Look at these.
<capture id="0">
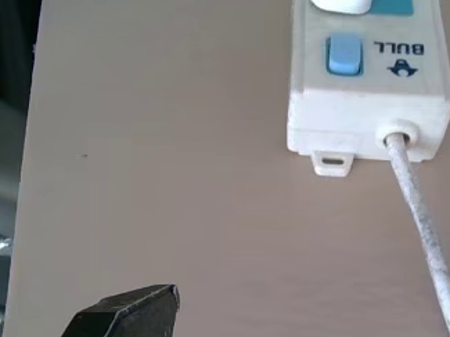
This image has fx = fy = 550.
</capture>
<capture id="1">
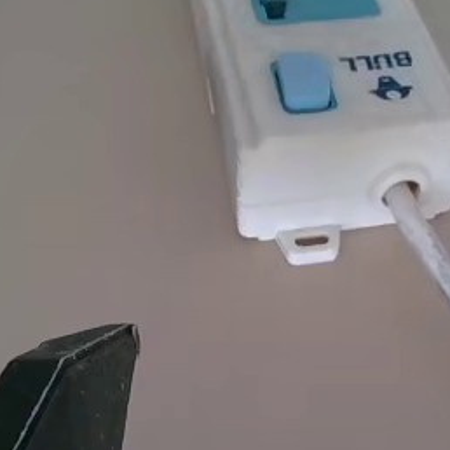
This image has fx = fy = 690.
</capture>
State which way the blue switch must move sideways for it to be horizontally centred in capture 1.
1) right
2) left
2
